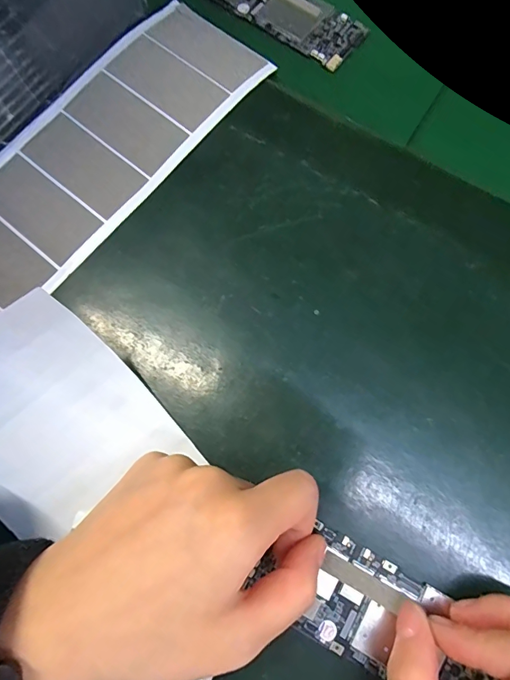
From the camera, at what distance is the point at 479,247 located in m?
0.23

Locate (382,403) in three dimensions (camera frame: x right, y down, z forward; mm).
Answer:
(66, 33, 209)

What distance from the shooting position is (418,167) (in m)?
0.24

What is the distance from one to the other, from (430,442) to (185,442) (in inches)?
4.86

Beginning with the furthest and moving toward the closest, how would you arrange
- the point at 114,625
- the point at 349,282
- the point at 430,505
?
the point at 349,282, the point at 430,505, the point at 114,625

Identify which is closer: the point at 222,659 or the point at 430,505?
the point at 222,659

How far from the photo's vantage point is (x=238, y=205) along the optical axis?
0.25m

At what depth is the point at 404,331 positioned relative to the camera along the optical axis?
21.7cm

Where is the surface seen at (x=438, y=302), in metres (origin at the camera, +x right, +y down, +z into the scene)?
(0.100, -0.020, 0.220)

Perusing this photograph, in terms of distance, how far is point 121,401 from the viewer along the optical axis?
0.21m

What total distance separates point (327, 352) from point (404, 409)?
49 millimetres

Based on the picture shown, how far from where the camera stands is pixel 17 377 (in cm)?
19.6

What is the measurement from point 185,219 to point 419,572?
8.73 inches

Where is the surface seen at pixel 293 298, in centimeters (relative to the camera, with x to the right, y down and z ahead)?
(2.2, -2.3, 22.8)

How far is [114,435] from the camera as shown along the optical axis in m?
0.21

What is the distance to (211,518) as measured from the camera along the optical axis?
146 mm

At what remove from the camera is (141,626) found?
0.14 meters

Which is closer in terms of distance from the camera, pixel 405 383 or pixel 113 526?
pixel 113 526

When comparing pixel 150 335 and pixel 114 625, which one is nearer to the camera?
pixel 114 625

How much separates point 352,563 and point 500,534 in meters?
0.07

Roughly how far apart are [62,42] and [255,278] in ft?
0.58

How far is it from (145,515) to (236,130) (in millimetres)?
219

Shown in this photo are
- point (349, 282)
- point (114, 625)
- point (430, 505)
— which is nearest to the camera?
point (114, 625)
